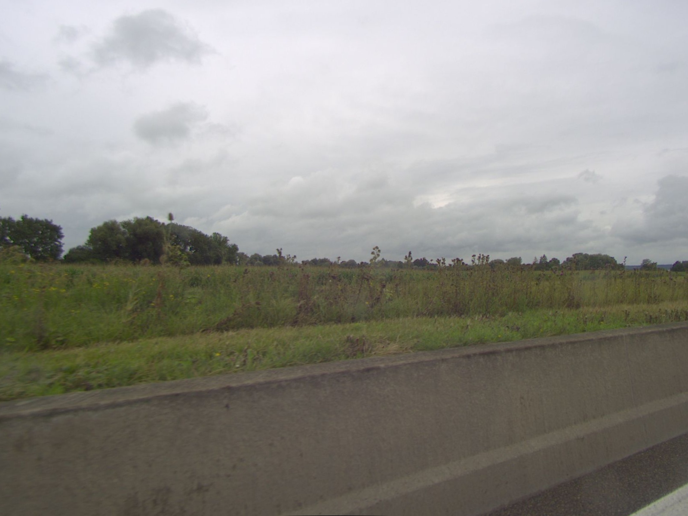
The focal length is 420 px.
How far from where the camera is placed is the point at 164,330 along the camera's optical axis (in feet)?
10.9

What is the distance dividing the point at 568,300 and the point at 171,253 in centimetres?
542

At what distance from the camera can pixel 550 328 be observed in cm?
351

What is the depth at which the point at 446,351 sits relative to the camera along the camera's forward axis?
273cm

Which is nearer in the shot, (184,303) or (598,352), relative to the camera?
(598,352)

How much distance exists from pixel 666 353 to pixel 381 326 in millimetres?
2766

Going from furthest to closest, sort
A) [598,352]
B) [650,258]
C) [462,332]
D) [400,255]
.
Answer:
1. [650,258]
2. [400,255]
3. [598,352]
4. [462,332]

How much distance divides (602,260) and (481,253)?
1.93 m

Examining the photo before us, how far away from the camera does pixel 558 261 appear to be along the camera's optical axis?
7227 mm

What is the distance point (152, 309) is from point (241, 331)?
2.86 feet

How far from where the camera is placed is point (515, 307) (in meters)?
5.63

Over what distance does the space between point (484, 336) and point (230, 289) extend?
2.57 metres

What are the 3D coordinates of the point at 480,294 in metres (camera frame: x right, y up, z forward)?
(1.71, -0.44, 5.36)

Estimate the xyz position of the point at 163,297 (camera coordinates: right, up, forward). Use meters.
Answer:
(-1.63, -0.34, 3.79)

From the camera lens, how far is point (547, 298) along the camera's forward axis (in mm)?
6114

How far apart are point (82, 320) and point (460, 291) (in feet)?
13.2

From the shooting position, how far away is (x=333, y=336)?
311 cm

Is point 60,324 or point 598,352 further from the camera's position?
point 598,352

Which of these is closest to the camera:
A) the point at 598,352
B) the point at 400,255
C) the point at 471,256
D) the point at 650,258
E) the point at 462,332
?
the point at 462,332

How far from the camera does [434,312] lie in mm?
4990

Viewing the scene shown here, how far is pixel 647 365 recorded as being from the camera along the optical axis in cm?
387

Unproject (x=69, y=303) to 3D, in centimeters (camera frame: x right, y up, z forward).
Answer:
(-231, -37, 352)
